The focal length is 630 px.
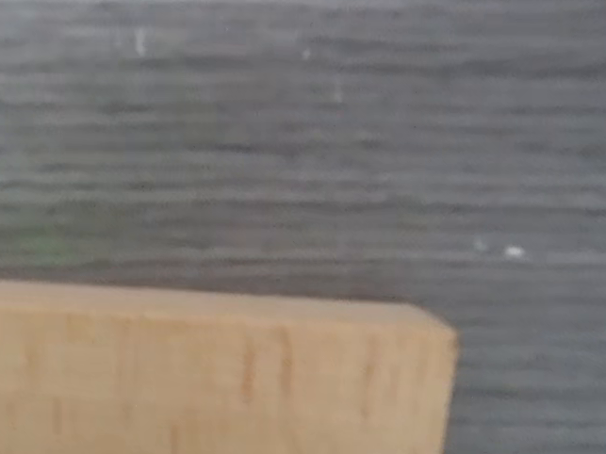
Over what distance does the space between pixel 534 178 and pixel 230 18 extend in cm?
4.3

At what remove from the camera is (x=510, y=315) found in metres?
0.09

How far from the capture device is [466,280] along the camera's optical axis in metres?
0.09

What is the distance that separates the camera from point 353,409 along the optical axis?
0.244ft

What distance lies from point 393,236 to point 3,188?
0.05 meters

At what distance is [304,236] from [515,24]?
0.114 ft

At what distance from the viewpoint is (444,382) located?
0.251ft

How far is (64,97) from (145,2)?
1.5 cm

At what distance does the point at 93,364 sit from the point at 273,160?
0.03 m

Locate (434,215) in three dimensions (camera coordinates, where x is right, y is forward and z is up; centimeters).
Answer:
(1.6, 8.9, 0.1)

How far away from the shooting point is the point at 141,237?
81 millimetres

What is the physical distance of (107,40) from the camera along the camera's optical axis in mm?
78

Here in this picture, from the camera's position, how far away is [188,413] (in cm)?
7.0

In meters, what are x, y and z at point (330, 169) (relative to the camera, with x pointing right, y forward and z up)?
(0.002, 0.086, 0.007)

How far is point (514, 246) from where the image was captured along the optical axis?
9.2cm

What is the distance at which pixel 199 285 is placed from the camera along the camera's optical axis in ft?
0.27

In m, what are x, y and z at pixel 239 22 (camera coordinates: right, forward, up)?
(-0.009, 0.081, 0.023)

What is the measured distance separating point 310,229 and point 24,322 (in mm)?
39
